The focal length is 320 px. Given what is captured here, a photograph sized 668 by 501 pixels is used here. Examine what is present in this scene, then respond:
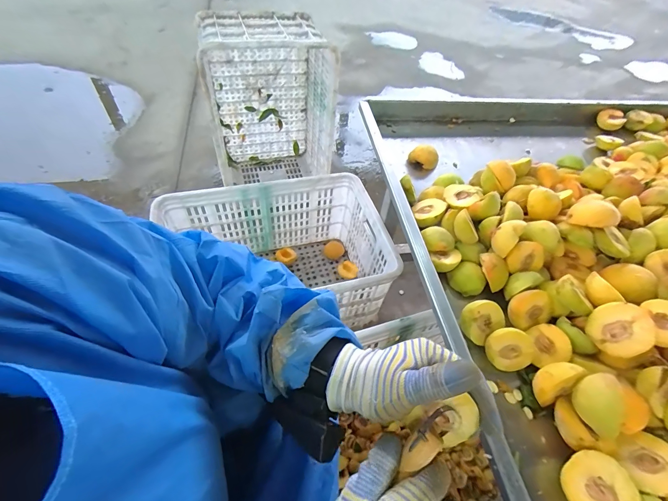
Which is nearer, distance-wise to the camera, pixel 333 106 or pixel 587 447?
pixel 587 447

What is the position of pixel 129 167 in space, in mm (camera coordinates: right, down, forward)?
(-815, -329, 1263)

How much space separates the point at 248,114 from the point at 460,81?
4.485 ft

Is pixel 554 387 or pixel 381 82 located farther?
pixel 381 82

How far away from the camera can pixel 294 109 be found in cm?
116.1

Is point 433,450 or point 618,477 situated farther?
point 618,477

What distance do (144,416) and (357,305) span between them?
57.8cm

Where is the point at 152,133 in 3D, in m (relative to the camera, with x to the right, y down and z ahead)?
(-0.753, -0.484, 1.312)

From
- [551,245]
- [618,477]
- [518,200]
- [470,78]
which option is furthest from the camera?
[470,78]

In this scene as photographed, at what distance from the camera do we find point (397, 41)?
2.130 meters

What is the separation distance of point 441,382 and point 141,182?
1364mm

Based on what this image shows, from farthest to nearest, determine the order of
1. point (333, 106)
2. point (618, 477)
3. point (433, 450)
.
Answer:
point (333, 106), point (618, 477), point (433, 450)

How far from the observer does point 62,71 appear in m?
1.512

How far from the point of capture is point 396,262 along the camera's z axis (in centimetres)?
69.2

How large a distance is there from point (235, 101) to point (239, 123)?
0.081 meters

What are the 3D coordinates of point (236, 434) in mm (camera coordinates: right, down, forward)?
(-117, 221, 381)

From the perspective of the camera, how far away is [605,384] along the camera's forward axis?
0.357 m

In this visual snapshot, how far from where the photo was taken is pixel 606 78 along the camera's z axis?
1.900 m

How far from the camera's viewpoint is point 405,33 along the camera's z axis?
2.173m

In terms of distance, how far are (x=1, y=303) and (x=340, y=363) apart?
235mm

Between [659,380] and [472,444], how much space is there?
1.334 feet

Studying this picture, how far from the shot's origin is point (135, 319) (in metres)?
0.230

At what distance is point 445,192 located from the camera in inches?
23.52
